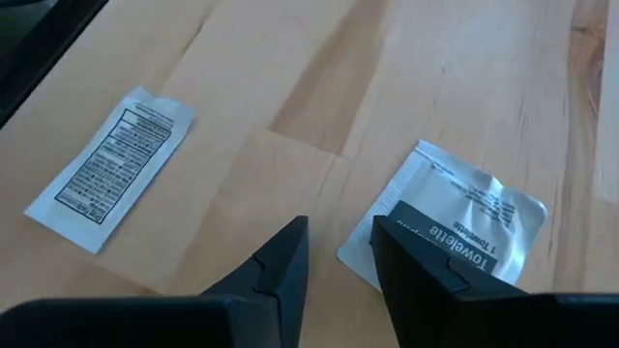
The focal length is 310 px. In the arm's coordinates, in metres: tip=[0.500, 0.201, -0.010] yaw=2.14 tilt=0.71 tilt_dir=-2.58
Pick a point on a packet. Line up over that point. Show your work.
Packet: pixel (443, 198)
Going straight down, the gripper lands at: (346, 228)
Error right in the image: about 0.027 m
Error up in the image: about 0.004 m
Image right, in the arm's axes = (cos(yaw), sin(yaw)) = (cos(2.14), sin(2.14)) = (-0.539, 0.842)
Image up, in the arm's axes = (-sin(yaw), cos(yaw)) = (-0.842, -0.539)
Move = error right * image right + error up * image up = 0.027 * (-0.539, 0.842) + 0.004 * (-0.842, -0.539) = (-0.018, 0.021) m
New position = tip + move = (0.500, 0.201) + (-0.018, 0.021) = (0.482, 0.222) m
Distance to move = sqrt((-0.018)^2 + 0.021^2) = 0.028 m
Lined up before the move (within 0.02 m)? 0.028 >= 0.02, so no
